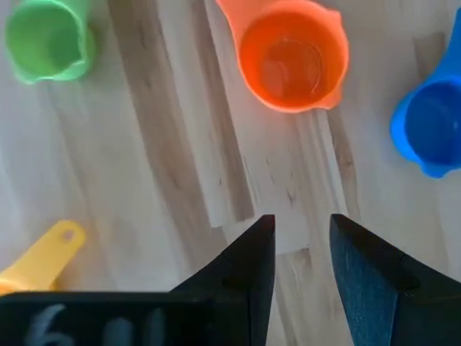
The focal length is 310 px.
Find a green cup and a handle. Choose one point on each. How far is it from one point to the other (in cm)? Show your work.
Green cup: at (48, 34), depth ~ 27.2 cm
Handle: at (36, 270), depth ~ 26.3 cm
Offset across the image ~ 20.6 cm
Depth offset = 27.2 - 26.3 = 0.9 cm
Straight-line distance = sqrt(offset across the image**2 + depth offset**2) = sqrt(20.6**2 + 0.9**2) = 20.6 cm
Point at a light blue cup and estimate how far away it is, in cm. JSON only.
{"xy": [443, 121], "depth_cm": 28.9}
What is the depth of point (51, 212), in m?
0.298
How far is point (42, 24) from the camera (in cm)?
26.6
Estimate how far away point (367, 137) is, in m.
0.297
